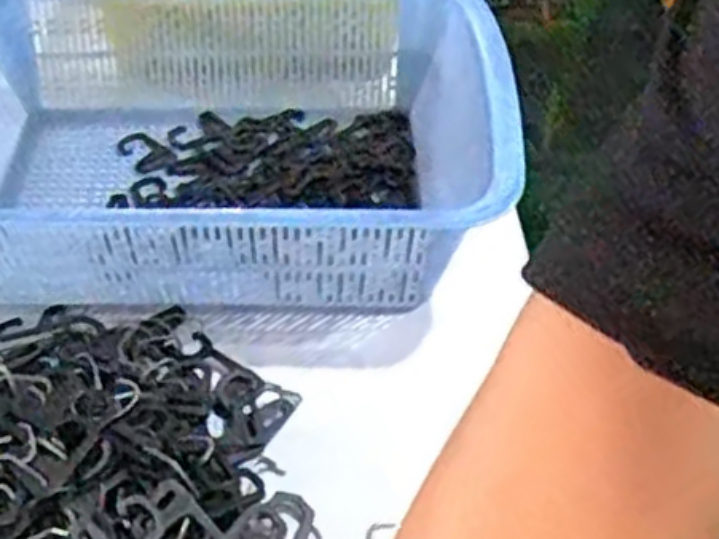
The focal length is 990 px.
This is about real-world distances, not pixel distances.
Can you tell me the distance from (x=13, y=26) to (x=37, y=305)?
0.22 meters

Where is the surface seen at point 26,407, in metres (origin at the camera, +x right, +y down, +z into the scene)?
(-0.159, 0.066, 0.461)

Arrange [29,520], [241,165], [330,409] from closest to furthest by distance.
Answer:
[29,520] < [330,409] < [241,165]

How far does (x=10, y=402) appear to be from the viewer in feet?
1.52

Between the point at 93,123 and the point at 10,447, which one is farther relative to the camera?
the point at 93,123

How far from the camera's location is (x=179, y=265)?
546 mm

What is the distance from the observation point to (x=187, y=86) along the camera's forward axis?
2.345 ft

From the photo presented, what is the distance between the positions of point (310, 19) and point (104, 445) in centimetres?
36.6

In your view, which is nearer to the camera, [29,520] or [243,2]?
[29,520]

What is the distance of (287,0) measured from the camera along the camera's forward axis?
2.267 feet

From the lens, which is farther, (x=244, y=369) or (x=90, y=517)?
(x=244, y=369)

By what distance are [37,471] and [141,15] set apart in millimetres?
369

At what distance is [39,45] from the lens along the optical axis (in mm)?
680

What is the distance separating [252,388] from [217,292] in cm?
6.4

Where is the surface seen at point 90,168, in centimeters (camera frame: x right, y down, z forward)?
(-18.5, -7.0, 66.5)

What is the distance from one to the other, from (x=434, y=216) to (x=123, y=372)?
0.18 metres

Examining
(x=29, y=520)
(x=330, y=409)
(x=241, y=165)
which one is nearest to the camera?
(x=29, y=520)

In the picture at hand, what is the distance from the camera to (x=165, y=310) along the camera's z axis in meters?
0.57

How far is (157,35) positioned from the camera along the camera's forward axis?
698mm

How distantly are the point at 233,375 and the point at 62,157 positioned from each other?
0.23m

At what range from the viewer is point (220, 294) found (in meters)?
0.56

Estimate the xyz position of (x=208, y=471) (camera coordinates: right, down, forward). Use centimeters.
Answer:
(-7.3, 9.7, 47.5)

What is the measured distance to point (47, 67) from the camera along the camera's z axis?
688mm
